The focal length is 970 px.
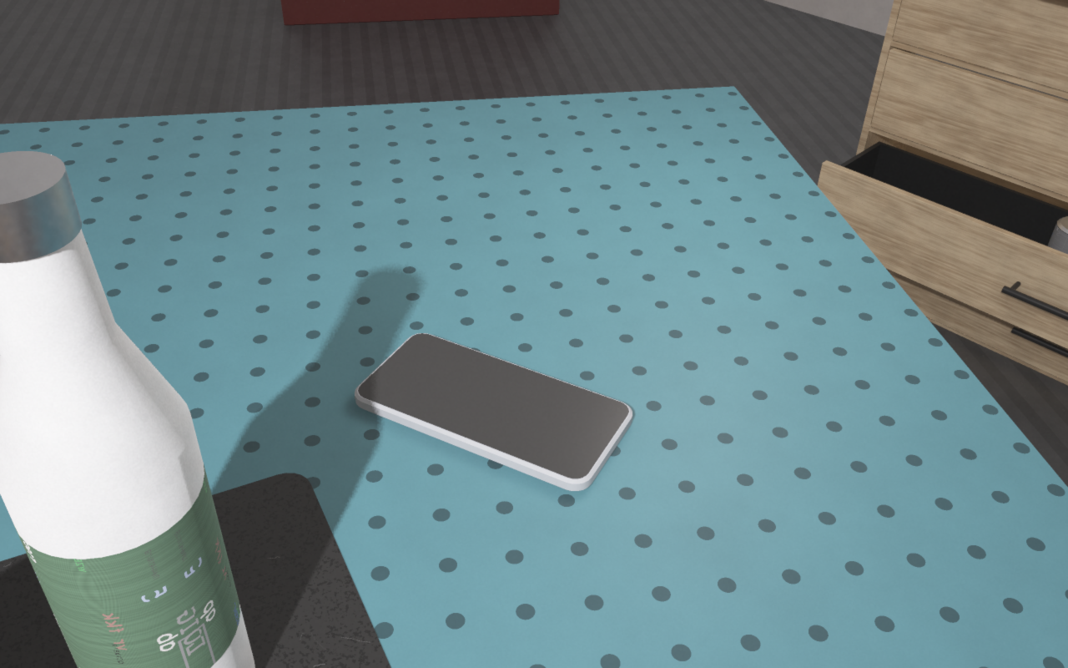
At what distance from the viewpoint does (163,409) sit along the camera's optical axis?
0.991 feet

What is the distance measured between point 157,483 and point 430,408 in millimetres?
229

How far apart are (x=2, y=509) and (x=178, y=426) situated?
0.222 metres

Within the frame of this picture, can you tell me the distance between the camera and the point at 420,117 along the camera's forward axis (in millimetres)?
826

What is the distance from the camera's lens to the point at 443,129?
80.9 centimetres

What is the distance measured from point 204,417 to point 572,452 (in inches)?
7.85

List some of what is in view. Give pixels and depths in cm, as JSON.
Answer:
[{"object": "phone", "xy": [497, 410], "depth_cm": 52.0}]

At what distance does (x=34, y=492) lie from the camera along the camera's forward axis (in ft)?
0.937

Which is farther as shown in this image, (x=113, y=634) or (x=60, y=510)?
(x=113, y=634)

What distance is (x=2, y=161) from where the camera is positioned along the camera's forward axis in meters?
0.261

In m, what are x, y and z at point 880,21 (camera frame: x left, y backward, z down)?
(-1.047, -2.933, -0.943)

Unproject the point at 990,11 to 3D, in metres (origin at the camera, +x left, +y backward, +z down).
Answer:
(-0.688, -1.463, -0.486)

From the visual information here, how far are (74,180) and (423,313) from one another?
12.51 inches

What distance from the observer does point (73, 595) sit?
0.312 metres

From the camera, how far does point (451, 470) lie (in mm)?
495

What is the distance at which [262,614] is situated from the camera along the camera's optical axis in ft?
1.386

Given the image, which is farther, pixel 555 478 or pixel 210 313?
pixel 210 313

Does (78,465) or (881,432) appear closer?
(78,465)
